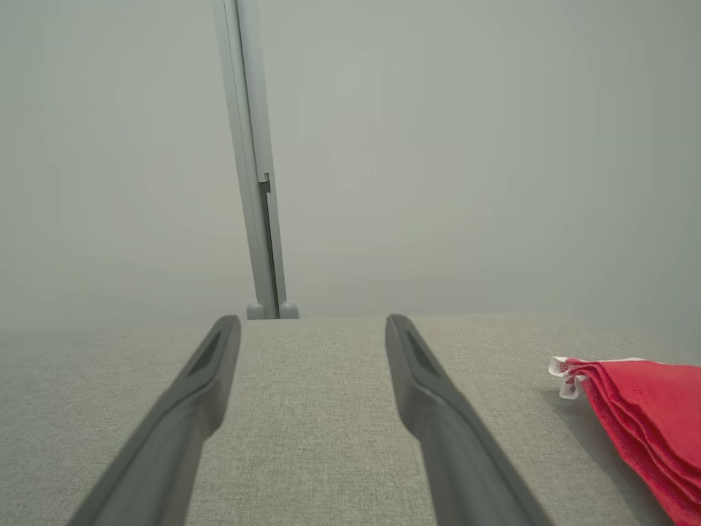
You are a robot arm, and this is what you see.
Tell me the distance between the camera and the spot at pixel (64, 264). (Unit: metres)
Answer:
0.685 metres.
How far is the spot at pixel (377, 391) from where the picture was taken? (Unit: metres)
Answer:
0.280 metres.
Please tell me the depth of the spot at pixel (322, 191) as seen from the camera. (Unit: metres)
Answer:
0.662 metres.
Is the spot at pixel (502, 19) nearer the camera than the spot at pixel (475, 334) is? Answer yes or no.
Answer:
No.
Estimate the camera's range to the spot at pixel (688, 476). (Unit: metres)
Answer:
0.169 metres.
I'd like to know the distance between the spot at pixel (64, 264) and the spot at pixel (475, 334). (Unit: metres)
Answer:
0.788 metres.
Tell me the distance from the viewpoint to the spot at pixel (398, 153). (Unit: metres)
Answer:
0.647 metres.
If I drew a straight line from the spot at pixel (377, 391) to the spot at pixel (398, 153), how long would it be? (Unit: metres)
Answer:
0.469 metres.
